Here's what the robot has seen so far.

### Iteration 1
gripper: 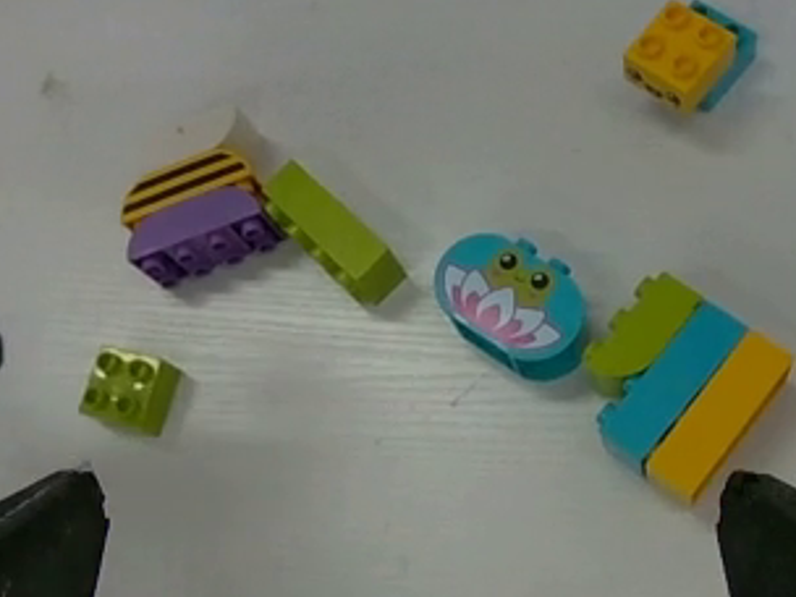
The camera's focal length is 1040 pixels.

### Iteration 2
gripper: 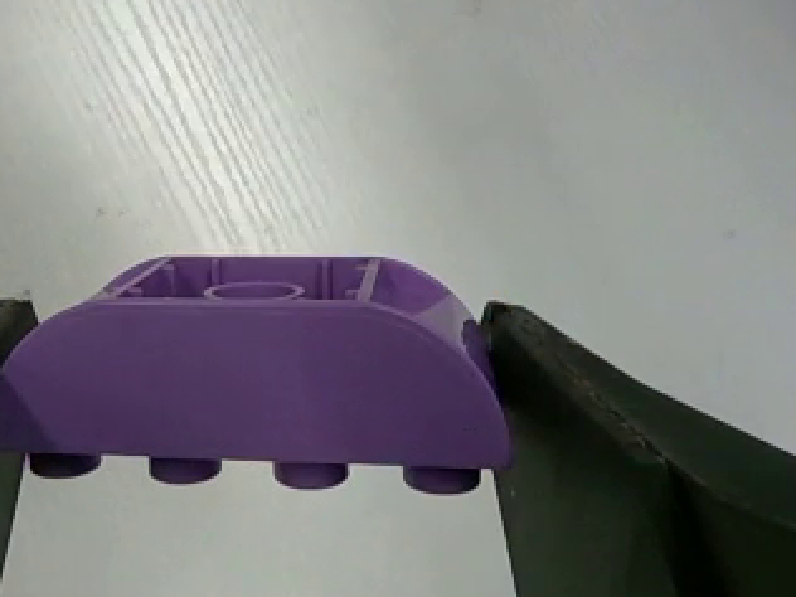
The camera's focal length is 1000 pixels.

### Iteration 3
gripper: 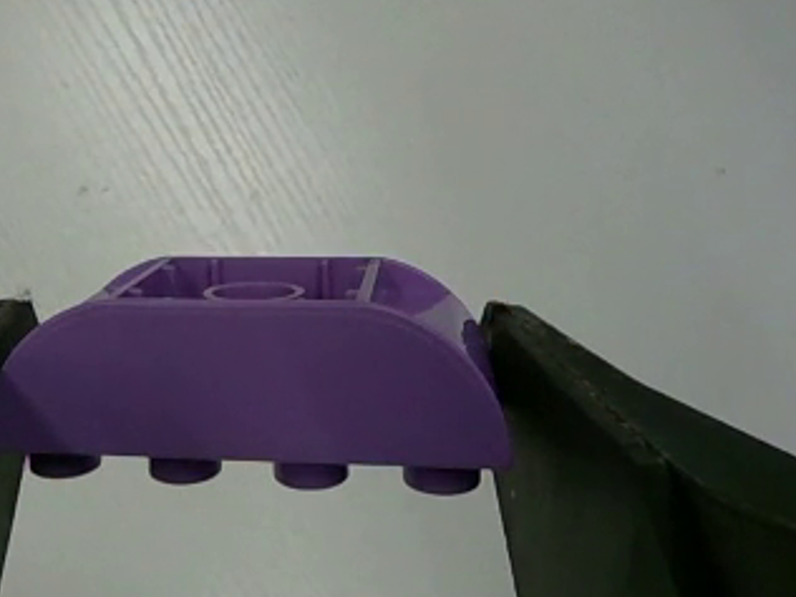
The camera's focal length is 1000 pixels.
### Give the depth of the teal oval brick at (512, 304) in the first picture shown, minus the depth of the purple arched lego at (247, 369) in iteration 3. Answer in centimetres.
28.0 centimetres

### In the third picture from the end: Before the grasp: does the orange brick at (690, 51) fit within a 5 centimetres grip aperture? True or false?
true

